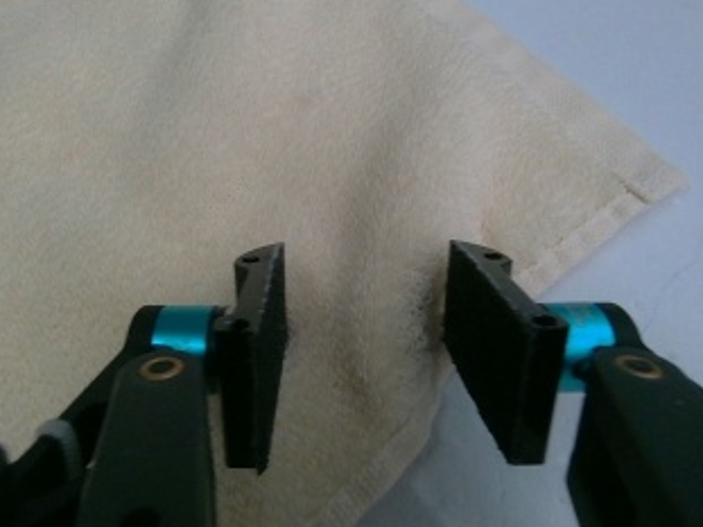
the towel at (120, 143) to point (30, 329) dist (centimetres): 5
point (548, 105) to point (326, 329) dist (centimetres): 9
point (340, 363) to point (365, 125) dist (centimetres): 7
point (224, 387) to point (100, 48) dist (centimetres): 12
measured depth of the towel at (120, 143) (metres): 0.13
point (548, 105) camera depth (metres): 0.14
